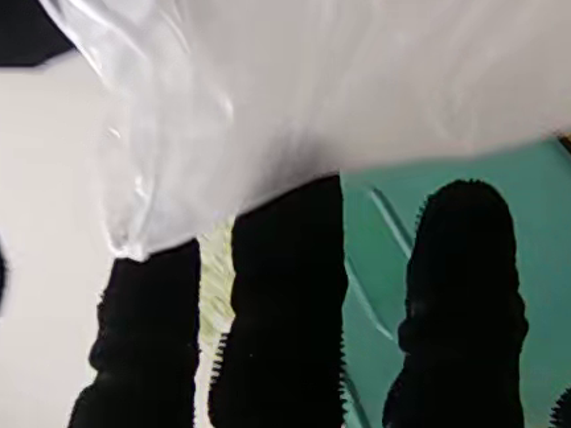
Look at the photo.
Q1. Find the depth of pixel (x=541, y=200). Report lengths in cm. No need to be exact. Spell it out.
A1. Thirty-three centimetres.

Q2. Which one is more distant from the lens: pixel (x=1, y=159) or pixel (x=82, y=349)?
A2. Pixel (x=1, y=159).

Q3. How far away from the viewer does pixel (x=56, y=382) sit in cm? No need to be exact. Spell it out.
A3. Seventy-seven centimetres.

